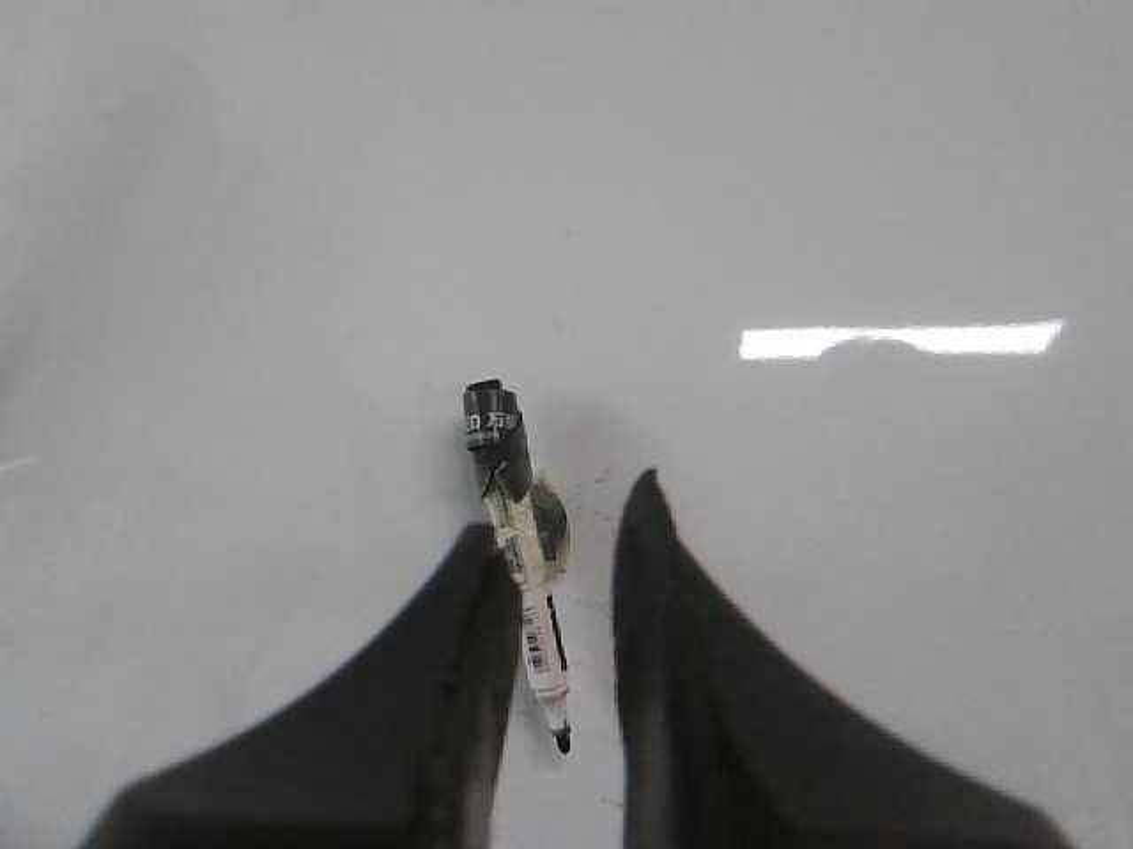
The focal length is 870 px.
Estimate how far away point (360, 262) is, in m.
0.336
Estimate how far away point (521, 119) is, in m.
0.328
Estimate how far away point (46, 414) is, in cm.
34.9
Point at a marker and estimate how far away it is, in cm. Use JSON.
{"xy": [524, 508], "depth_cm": 31.3}
